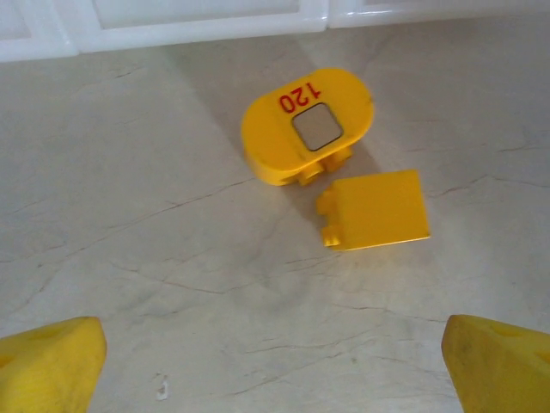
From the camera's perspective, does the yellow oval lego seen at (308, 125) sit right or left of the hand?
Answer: right
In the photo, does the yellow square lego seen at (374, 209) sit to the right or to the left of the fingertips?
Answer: right
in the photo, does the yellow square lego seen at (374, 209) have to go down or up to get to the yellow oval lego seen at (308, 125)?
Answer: up
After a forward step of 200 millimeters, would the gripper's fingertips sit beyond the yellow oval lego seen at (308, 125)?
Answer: yep
